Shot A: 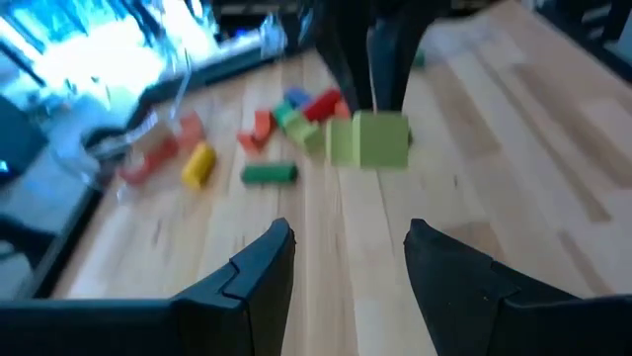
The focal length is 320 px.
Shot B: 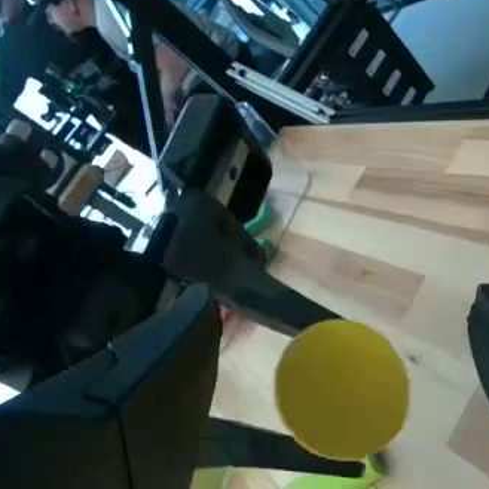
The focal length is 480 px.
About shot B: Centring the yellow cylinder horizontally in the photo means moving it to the left.
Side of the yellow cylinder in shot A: left.
